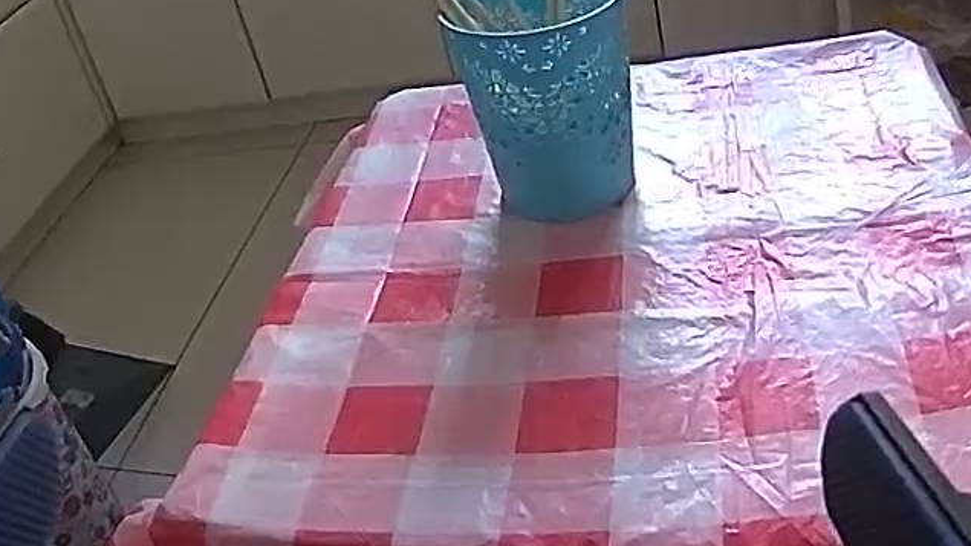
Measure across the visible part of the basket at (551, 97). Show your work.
Real span ≈ 11.1 cm
Edges: (466, 90), (629, 84)
Span in the image = √((629 - 466)² + (90 - 84)²) = 163 px
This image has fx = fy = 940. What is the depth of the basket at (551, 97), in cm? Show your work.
Distance from the camera = focal length × real span / span in the image = 940 × 11.1 / 163 = 64.0 cm
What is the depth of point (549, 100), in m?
0.612
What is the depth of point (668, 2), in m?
1.520
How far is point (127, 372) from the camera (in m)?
1.314
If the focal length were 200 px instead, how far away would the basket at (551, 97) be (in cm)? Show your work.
Distance from the camera = focal length × real span / span in the image = 200 × 11.1 / 163 = 13.6 cm
